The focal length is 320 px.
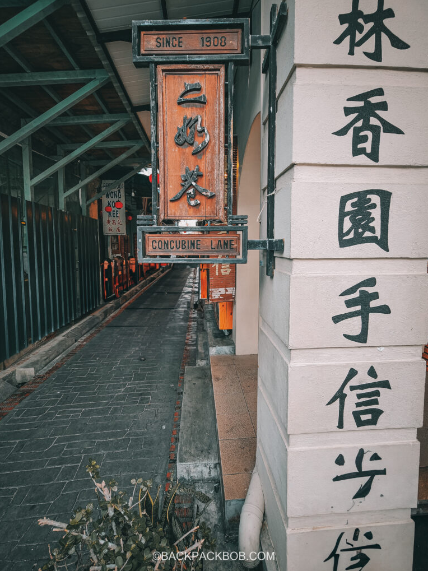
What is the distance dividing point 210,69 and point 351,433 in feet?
9.73

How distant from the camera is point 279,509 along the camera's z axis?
2.47m

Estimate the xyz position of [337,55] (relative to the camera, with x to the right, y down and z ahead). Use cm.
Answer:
(80, -148, 205)

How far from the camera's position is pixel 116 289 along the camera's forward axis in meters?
15.1

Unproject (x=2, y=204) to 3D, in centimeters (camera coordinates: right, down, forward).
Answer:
(-430, -164, 643)

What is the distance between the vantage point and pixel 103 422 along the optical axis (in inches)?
199

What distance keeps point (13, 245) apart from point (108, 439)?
476 centimetres

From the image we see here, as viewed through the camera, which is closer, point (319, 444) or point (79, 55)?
point (319, 444)

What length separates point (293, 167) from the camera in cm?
212

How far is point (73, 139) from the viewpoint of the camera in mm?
10535

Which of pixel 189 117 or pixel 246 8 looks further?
pixel 246 8

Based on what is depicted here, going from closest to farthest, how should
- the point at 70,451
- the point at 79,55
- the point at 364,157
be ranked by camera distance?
1. the point at 364,157
2. the point at 70,451
3. the point at 79,55

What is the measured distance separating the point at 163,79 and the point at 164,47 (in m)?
0.21

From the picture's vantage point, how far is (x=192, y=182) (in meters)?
2.56

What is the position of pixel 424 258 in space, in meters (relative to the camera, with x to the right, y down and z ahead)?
(1.49, -0.19, 2.24)

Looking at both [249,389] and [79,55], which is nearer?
[249,389]

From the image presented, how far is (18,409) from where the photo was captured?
547 centimetres

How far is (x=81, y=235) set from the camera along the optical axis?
35.9 ft

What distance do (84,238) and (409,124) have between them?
35.6 feet

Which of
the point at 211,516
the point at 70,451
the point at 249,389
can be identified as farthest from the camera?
the point at 249,389

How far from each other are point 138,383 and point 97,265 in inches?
294

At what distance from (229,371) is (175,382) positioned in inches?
49.4

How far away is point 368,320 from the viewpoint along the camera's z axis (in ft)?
7.32
